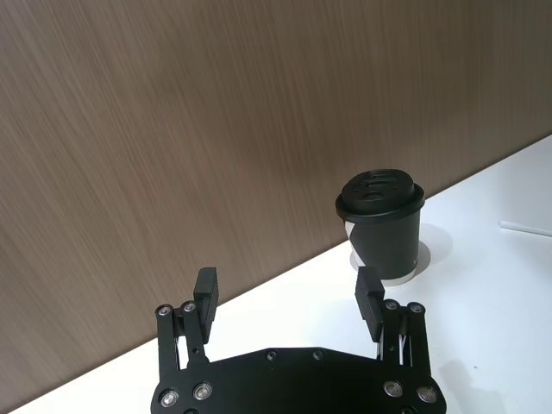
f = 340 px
**Question:** camera to the spot at x=144, y=351 distance pls
No need to be exact.
**Answer:** About 382 millimeters.

**Question:** So how far away from us is the cup located at x=384, y=224 in this picture? No need to be exact.
**Answer:** About 323 millimeters.

**Question:** Along the viewing direction, how far away is the spot at x=459, y=71? No need to be exact.
**Answer:** About 475 millimeters.

**Question:** Range to the spot at x=185, y=158? No need to be exact.
**Answer:** About 352 millimeters.

**Question:** From where the camera sits, does the spot at x=389, y=126 lie nearer than the spot at x=111, y=328?
**Answer:** No.

